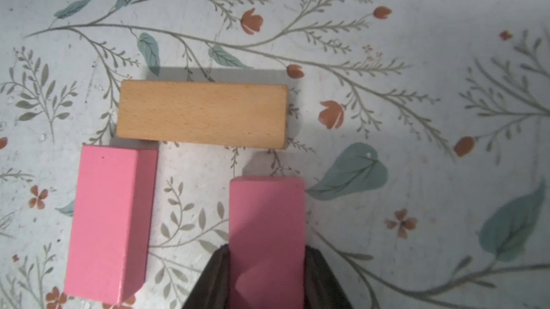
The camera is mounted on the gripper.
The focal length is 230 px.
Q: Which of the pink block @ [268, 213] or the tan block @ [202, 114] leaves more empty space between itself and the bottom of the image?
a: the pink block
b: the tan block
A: b: the tan block
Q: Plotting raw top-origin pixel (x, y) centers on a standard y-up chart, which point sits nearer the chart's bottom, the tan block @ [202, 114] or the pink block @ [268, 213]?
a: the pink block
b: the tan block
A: b: the tan block
